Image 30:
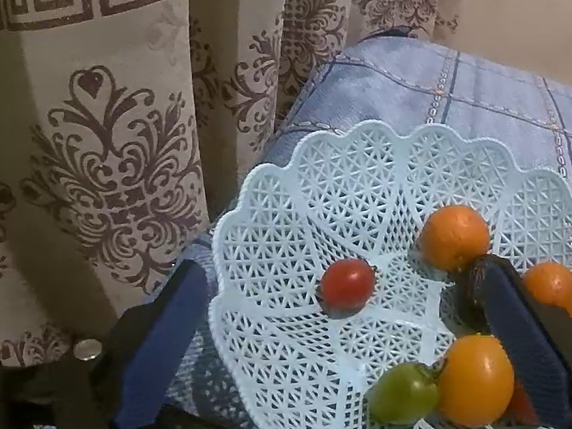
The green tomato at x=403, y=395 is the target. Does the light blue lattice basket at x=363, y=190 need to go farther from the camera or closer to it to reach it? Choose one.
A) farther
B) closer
B) closer

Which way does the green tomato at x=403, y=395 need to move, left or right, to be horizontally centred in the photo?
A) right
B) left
B) left

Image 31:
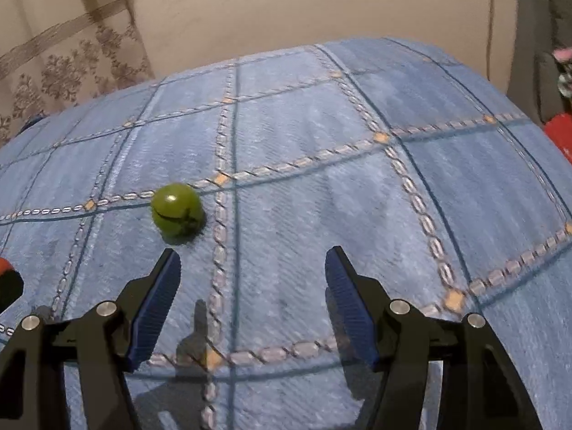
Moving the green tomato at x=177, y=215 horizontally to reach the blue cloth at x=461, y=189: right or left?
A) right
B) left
A) right

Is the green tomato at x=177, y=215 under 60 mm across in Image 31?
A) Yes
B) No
A) Yes

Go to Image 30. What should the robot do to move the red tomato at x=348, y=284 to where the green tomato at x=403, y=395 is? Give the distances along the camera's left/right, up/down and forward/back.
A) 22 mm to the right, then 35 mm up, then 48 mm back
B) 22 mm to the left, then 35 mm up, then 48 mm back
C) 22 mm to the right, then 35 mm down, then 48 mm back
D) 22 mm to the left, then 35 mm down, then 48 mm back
C) 22 mm to the right, then 35 mm down, then 48 mm back

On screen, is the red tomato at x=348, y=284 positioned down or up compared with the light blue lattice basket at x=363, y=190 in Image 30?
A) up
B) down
B) down

